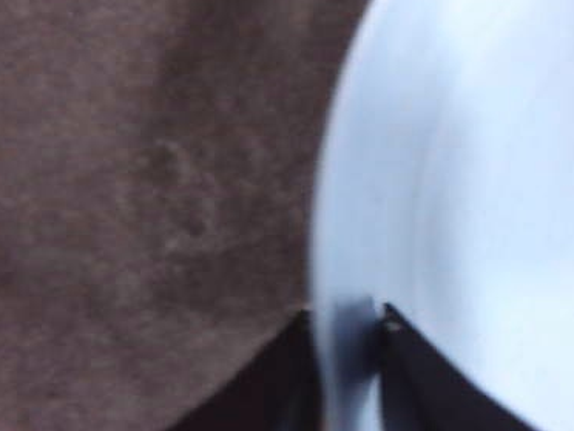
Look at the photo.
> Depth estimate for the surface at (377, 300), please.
About 13.8cm.
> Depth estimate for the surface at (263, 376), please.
About 10.2cm.
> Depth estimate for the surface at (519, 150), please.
About 14.2cm.
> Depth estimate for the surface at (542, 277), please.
About 14.6cm.
